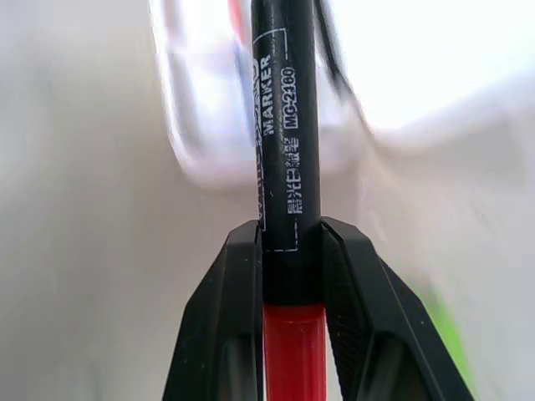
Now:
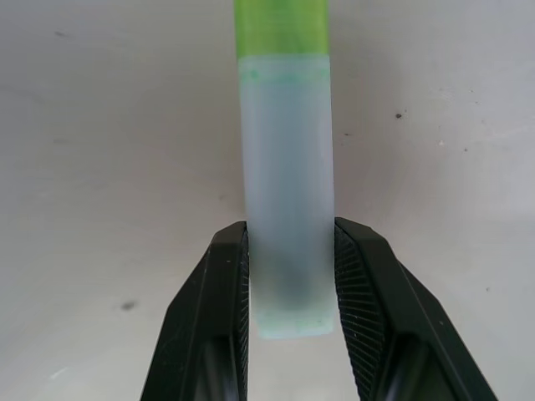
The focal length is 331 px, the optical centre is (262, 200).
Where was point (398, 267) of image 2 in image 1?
on the gripper
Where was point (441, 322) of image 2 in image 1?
on the gripper
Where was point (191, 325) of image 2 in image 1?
on the gripper
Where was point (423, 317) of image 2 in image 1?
on the gripper
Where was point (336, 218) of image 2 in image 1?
on the gripper
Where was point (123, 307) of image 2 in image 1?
out of view
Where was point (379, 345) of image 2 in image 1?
on the gripper
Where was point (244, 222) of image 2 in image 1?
on the gripper
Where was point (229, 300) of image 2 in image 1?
on the gripper
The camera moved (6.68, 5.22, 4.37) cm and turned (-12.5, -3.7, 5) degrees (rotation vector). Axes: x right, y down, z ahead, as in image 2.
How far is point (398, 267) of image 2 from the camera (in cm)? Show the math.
Same point in image 1: it moves with the camera, so can't triangulate
Depth: about 6.8 cm
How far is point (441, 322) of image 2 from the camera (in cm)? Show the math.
Same point in image 1: it moves with the camera, so can't triangulate
Depth: about 6.1 cm
